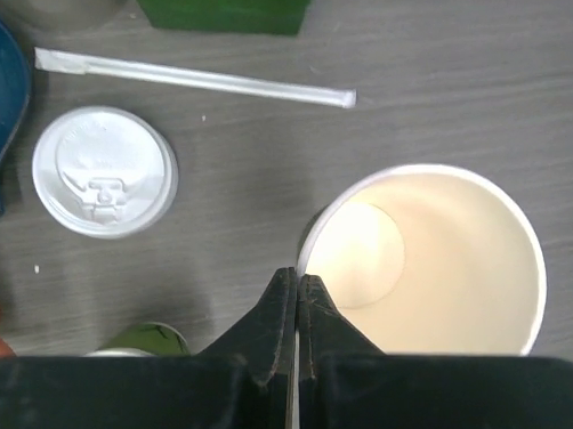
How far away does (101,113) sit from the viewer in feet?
1.000

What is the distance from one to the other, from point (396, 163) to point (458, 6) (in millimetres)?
141

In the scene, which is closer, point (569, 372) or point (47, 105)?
point (569, 372)

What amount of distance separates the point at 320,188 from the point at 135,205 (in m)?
0.143

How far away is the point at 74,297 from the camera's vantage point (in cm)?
35.1

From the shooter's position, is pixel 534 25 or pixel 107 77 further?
pixel 534 25

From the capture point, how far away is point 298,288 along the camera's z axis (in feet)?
0.421

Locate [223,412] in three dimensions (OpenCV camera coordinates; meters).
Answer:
(-0.005, 0.016, 0.036)

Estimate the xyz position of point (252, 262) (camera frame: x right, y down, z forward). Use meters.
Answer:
(-0.027, 0.040, 0.363)

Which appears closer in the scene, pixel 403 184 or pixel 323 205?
pixel 403 184

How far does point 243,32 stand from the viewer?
0.350 meters

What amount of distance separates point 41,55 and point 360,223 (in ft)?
0.913

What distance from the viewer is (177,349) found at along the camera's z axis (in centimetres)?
31.4

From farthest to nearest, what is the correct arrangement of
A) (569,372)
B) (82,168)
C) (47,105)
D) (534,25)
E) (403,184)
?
1. (534,25)
2. (47,105)
3. (82,168)
4. (403,184)
5. (569,372)

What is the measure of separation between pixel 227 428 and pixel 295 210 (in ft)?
1.081

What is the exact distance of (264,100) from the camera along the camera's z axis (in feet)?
1.177

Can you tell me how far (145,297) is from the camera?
0.356m

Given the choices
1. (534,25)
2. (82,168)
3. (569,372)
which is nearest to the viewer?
(569,372)

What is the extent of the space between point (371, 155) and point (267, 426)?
33.3 cm

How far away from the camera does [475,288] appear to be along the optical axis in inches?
6.68

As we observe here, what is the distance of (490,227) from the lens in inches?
6.19

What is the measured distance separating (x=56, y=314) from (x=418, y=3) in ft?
1.251

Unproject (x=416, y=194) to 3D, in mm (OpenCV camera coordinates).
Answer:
(49, -7, 168)
